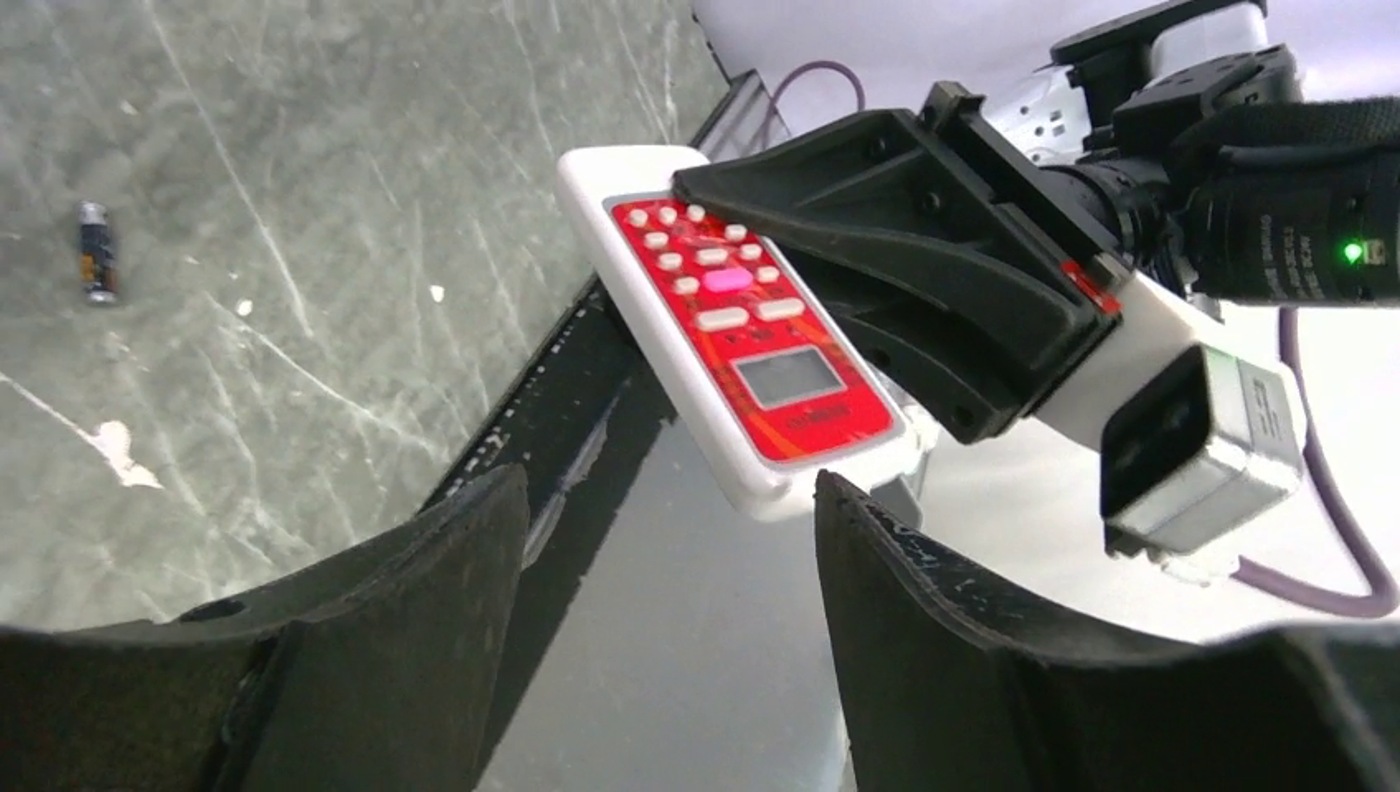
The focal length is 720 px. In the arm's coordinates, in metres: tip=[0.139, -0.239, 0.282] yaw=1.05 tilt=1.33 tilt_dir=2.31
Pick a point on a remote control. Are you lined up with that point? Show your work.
Remote control: at (789, 413)
Going straight down, the gripper lands at: (207, 544)
Error right in the picture ≈ 0.030 m
Error up in the picture ≈ 0.020 m
Picture right, in the arm's axes = (cos(yaw), sin(yaw)) = (cos(1.05), sin(1.05)) = (0.498, 0.867)
Picture up, in the arm's axes = (-sin(yaw), cos(yaw)) = (-0.867, 0.498)
Move = error right · picture right + error up · picture up = 0.030 · (0.498, 0.867) + 0.020 · (-0.867, 0.498) = (-0.002, 0.036) m
Goal = tip + move = (0.139, -0.239) + (-0.002, 0.036) = (0.137, -0.203) m
Length of the move = √((-0.002)² + 0.036²) = 0.036 m
Lined up (within 0.02 m)? 0.036 ≥ 0.02, so no
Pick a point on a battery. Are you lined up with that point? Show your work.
Battery: at (94, 231)
Going straight down, the gripper lands at: (207, 544)
Error right in the picture ≈ -0.067 m
Error up in the picture ≈ 0.119 m
Picture right, in the arm's axes = (cos(yaw), sin(yaw)) = (cos(1.05), sin(1.05)) = (0.498, 0.867)
Picture up, in the arm's axes = (-sin(yaw), cos(yaw)) = (-0.867, 0.498)
Move = error right · picture right + error up · picture up = -0.067 · (0.498, 0.867) + 0.119 · (-0.867, 0.498) = (-0.137, 0.001) m
Goal = tip + move = (0.139, -0.239) + (-0.137, 0.001) = (0.002, -0.238) m
Length of the move = √((-0.137)² + 0.001²) = 0.137 m
Lined up (within 0.02 m)? 0.137 ≥ 0.02, so no
